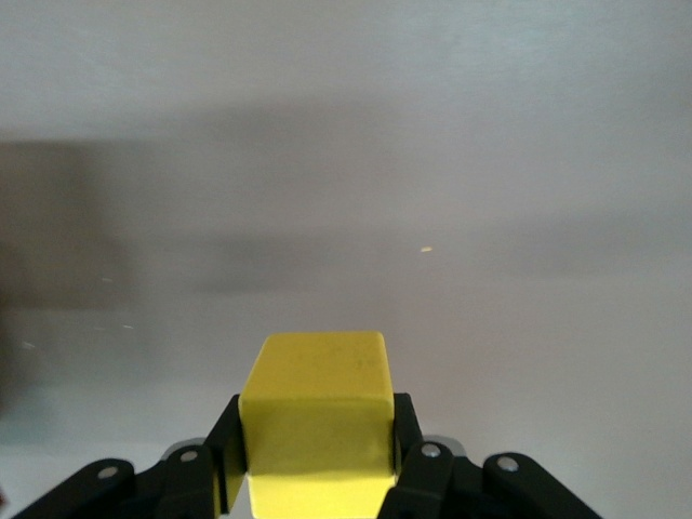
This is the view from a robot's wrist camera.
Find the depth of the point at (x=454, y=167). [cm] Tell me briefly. Relative to the camera, the point at (x=454, y=167) sits at a depth of 34.7 cm.
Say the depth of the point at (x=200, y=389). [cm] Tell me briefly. The point at (x=200, y=389) has a depth from the camera of 45.9 cm.
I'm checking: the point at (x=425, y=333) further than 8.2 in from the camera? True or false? true
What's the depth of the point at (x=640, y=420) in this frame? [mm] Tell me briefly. The point at (x=640, y=420) has a depth from the camera of 441 mm.
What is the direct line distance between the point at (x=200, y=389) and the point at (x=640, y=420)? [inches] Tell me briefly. The estimated distance from the point at (x=640, y=420) to the point at (x=200, y=389) is 18.7 in.
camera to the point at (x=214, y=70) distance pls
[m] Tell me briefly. From where the picture was taken, the point at (x=214, y=70) is about 0.327 m away.
